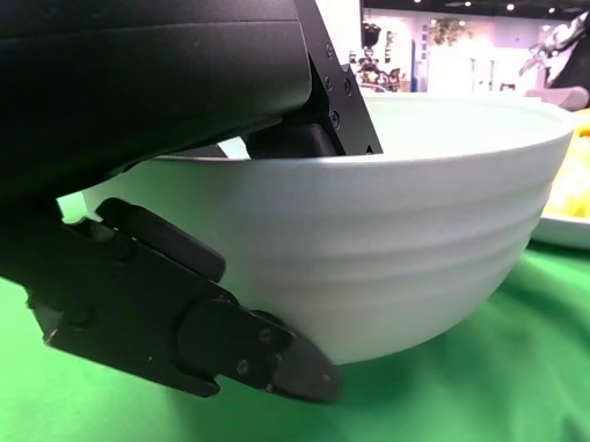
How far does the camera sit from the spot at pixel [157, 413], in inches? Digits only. 6.3
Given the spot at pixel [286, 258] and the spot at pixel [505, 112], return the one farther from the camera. spot at pixel [505, 112]
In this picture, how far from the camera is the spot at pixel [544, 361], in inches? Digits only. 6.8
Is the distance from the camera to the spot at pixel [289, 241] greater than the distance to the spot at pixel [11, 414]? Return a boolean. false
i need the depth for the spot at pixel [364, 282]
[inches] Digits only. 5.1
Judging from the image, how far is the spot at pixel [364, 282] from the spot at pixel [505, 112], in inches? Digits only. 6.7
